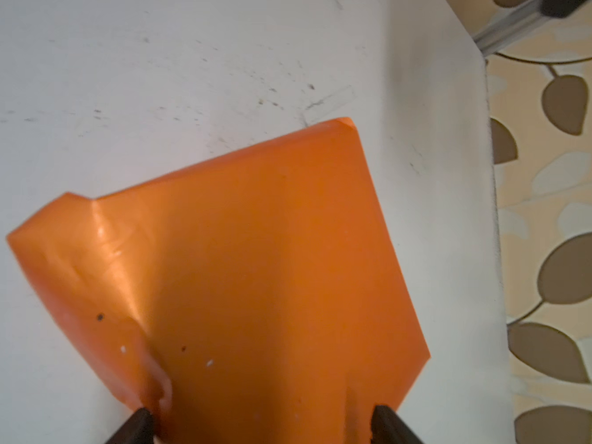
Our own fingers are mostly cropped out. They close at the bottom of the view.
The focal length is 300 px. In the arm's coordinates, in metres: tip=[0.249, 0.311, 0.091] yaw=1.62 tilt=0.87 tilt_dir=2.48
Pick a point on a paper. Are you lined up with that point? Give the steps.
Paper: pixel (264, 272)
Spot straight below the gripper: (254, 422)
Error right in the image ≈ 0.006 m
Error up in the image ≈ 0.047 m
Image right, in the arm's axes = (cos(yaw), sin(yaw)) = (cos(1.62), sin(1.62)) = (-0.049, 0.999)
Image up, in the arm's axes = (-sin(yaw), cos(yaw)) = (-0.999, -0.049)
Move = error right × image right + error up × image up = 0.006 × (-0.049, 0.999) + 0.047 × (-0.999, -0.049) = (-0.047, 0.004) m
New position = tip + move = (0.249, 0.311) + (-0.047, 0.004) = (0.202, 0.315) m
Distance to move = √((-0.047)² + 0.004²) = 0.047 m
Lined up (within 0.02 m)? 0.047 ≥ 0.02, so no
